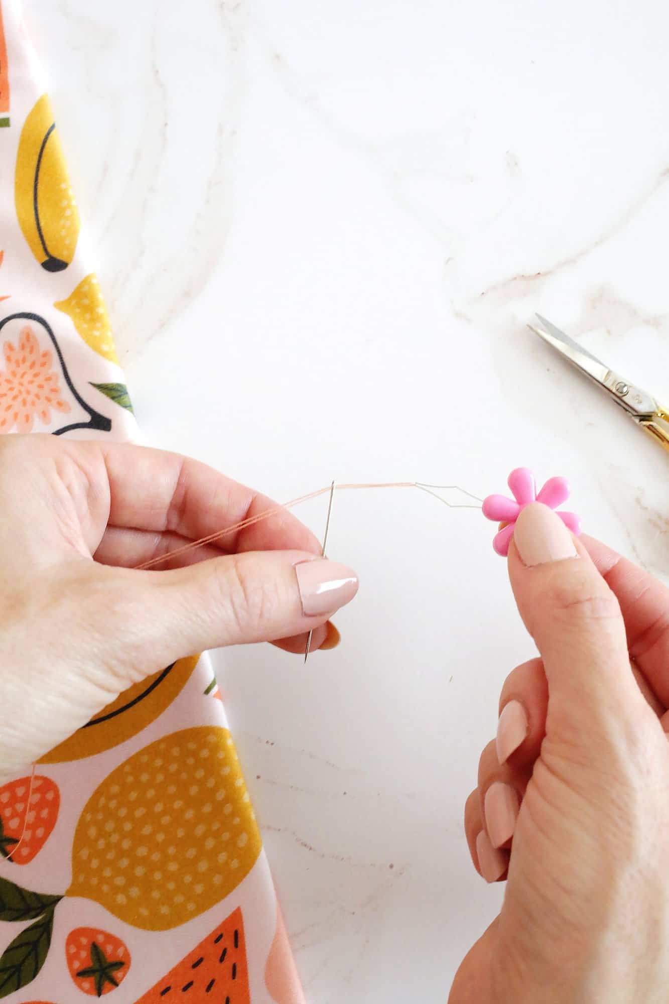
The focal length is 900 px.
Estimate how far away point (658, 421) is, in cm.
20.6
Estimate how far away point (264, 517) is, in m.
0.196
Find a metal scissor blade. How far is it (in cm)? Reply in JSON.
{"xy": [596, 370], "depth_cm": 20.7}
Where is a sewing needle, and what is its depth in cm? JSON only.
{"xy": [322, 555], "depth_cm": 19.7}
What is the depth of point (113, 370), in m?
0.207
